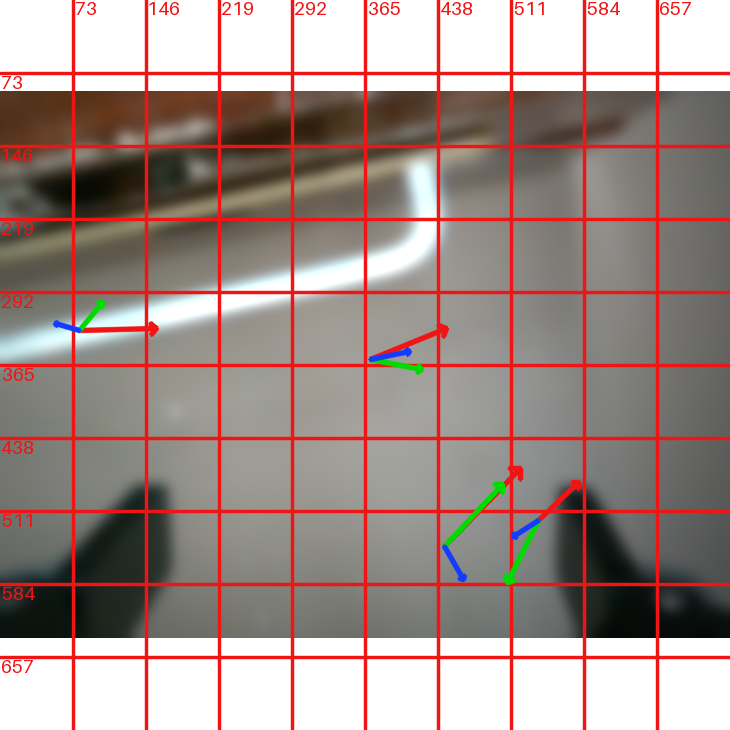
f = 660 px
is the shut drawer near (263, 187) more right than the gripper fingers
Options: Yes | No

No

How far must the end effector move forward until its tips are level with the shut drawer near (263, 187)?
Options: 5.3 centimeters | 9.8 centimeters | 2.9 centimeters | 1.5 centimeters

2.9 centimeters

